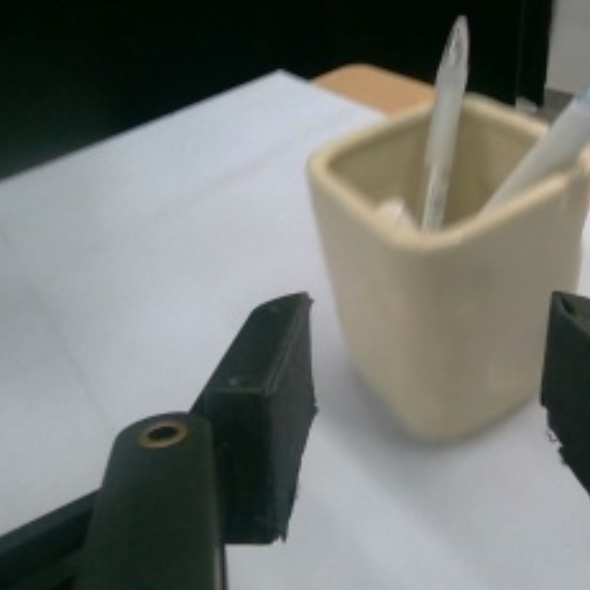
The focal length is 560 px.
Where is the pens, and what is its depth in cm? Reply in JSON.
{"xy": [445, 121], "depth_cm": 21.3}
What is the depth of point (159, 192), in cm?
41.7
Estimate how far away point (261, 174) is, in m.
0.420
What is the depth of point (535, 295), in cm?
19.4
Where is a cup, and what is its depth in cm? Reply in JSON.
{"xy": [448, 287], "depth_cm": 16.8}
